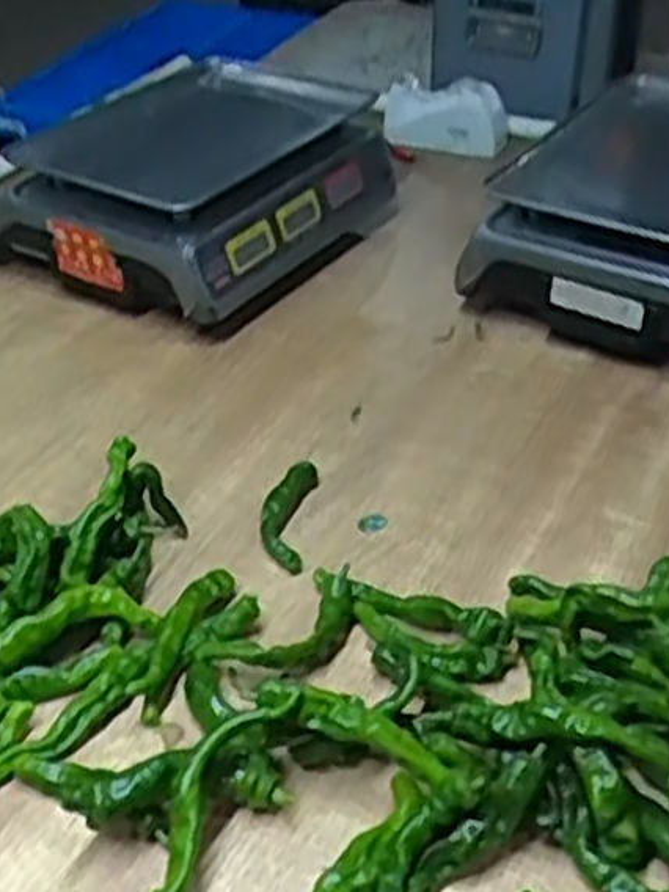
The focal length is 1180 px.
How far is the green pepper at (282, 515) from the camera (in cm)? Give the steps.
Opposite edges: (305, 460), (285, 571)
True span: about 8.4 cm
Span in pixels = sqrt((305 - 285)^2 + (571 - 460)^2) = 113 px
Depth = focal length * true span / span in pixels = 1180 * 8.4 / 113 = 87.7 cm
